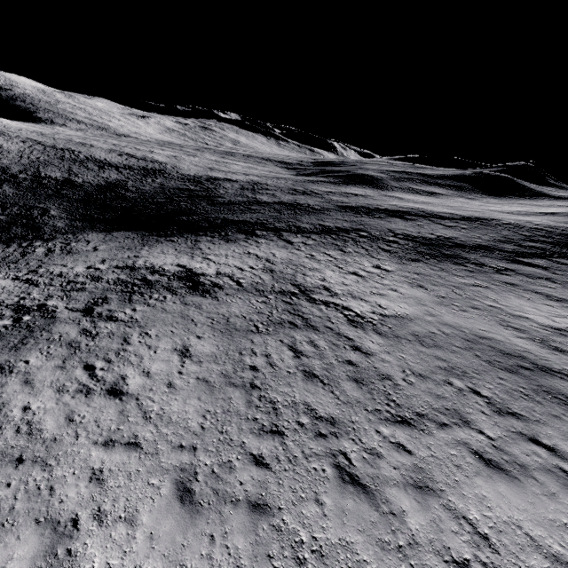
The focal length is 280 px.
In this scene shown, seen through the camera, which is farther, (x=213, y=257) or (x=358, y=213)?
(x=358, y=213)

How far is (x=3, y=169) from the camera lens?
5925 centimetres

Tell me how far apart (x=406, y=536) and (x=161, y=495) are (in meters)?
5.71

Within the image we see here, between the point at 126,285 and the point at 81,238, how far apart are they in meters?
22.8

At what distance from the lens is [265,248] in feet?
98.3

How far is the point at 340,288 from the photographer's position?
20.1 m

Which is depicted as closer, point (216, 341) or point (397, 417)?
point (397, 417)

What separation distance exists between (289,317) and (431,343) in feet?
23.9

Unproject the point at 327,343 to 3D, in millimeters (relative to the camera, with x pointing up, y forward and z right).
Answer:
(-2854, 13531, 2051)

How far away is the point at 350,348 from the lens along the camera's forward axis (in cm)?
1323

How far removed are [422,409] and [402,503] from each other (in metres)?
3.64

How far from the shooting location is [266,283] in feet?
68.2

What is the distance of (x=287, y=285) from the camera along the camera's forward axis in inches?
808

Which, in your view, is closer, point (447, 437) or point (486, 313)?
point (447, 437)

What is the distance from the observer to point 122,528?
20.3 ft

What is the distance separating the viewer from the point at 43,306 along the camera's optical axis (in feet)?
57.0

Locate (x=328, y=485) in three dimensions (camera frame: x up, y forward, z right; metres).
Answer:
(-5.13, 7.25, 1.14)

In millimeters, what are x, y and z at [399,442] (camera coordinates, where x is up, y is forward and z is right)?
(-4763, 8539, 3482)

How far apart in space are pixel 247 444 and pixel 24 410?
7.46m

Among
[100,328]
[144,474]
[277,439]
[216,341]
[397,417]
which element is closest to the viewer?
[144,474]

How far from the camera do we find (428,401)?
10195 mm

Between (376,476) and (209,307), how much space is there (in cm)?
1232

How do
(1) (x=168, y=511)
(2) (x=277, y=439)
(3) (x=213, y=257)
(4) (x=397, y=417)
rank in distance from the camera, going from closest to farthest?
(1) (x=168, y=511), (2) (x=277, y=439), (4) (x=397, y=417), (3) (x=213, y=257)
